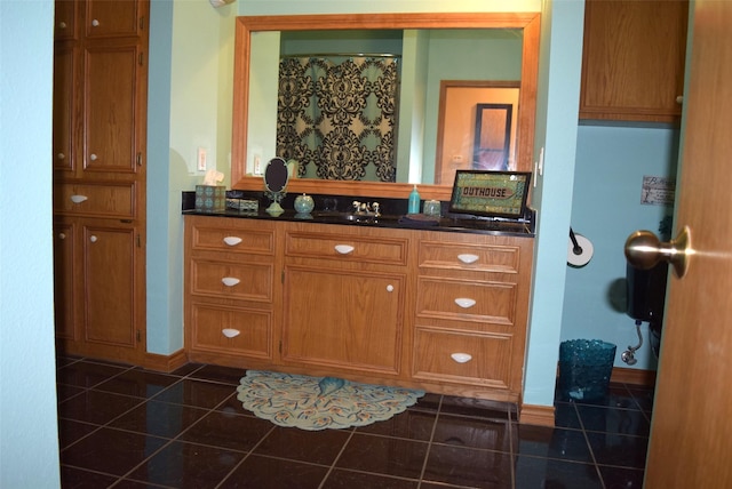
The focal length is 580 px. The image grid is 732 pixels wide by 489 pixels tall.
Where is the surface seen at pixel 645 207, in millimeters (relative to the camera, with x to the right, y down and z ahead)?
(1522, -202, 3154)

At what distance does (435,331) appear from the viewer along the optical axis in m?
2.85

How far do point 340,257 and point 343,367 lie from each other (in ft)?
1.86

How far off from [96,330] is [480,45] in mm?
2641

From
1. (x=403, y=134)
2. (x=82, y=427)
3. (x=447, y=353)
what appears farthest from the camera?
(x=403, y=134)

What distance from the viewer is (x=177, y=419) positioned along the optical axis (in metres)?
2.49

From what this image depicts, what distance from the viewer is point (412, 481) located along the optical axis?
2.06 metres

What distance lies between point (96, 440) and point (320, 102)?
7.23 ft

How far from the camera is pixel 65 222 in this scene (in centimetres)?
315

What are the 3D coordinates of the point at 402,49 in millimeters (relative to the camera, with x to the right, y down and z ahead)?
(210, -1135, 3373)

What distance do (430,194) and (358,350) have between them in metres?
0.99

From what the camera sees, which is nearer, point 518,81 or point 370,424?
point 370,424

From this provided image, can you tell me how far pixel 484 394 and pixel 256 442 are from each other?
1144 mm

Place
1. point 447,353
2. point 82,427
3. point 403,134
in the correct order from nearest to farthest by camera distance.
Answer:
point 82,427 → point 447,353 → point 403,134

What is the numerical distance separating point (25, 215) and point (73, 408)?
6.92 ft

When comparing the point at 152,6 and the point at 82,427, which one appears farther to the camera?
the point at 152,6

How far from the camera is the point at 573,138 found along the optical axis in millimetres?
2482

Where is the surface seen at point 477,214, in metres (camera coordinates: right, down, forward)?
(0.61, -0.17, 3.16)

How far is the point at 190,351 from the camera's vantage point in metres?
3.21

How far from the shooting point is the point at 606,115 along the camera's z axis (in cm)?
286

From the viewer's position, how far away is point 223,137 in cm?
348

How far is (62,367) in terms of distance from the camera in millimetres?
3023
